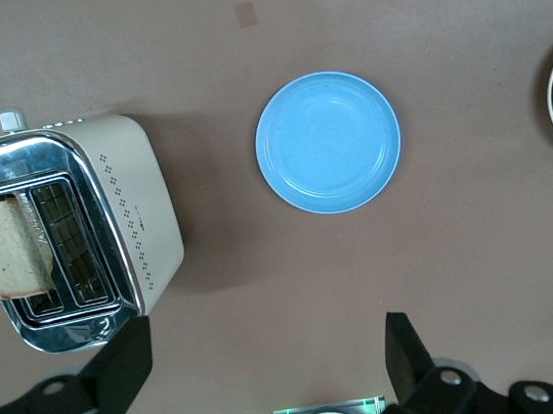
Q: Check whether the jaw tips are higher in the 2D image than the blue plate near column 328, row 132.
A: No
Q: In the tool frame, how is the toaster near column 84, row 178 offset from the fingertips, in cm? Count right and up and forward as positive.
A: [-20.3, 3.6, 23.7]
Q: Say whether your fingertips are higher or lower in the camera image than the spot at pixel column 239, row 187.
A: Lower
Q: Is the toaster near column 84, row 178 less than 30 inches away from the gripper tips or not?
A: Yes
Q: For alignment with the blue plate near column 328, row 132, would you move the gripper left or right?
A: right
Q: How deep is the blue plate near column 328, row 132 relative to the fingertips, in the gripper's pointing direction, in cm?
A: 40.2
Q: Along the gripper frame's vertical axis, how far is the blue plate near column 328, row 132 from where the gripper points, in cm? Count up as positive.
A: 8.4
